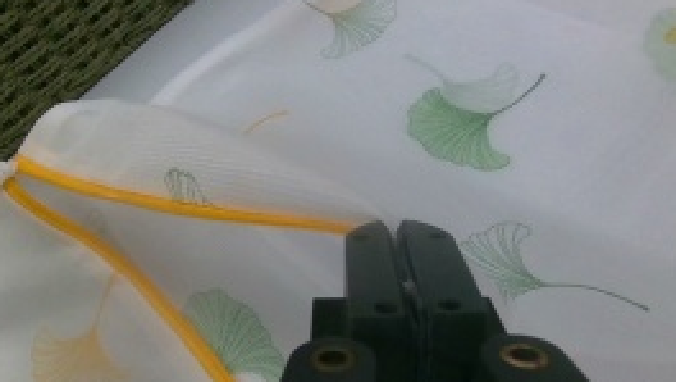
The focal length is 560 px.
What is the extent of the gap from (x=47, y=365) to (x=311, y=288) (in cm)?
12.0

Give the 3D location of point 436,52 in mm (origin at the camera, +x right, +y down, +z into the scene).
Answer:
(47, -65, 268)

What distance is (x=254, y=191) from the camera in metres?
0.21

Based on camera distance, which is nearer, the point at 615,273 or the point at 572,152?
the point at 615,273

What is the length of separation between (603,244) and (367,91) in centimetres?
12.8

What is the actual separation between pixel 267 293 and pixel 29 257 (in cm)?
11.3

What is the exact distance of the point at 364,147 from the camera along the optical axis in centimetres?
24.6

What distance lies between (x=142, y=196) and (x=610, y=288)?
0.17 m

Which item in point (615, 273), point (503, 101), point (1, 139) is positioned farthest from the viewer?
point (1, 139)

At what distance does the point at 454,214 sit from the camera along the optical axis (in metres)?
0.21

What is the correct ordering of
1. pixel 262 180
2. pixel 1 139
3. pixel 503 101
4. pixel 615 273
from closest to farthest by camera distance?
pixel 615 273 → pixel 262 180 → pixel 503 101 → pixel 1 139

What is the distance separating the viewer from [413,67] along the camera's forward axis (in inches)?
10.47

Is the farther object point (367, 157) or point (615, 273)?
point (367, 157)

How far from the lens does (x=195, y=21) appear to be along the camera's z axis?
351 millimetres

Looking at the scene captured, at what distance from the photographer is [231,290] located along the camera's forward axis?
21.2 cm

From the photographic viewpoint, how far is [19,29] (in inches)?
12.08

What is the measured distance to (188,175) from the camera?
212 mm

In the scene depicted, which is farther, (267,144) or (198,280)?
(267,144)

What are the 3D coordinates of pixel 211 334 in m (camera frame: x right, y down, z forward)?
(-0.048, 0.055, 0.208)

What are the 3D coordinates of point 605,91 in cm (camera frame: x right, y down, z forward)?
(10.8, -4.0, 22.6)

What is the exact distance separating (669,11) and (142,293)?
0.826 ft

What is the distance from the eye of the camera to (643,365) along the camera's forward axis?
6.34 inches

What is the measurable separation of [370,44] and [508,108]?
0.08m
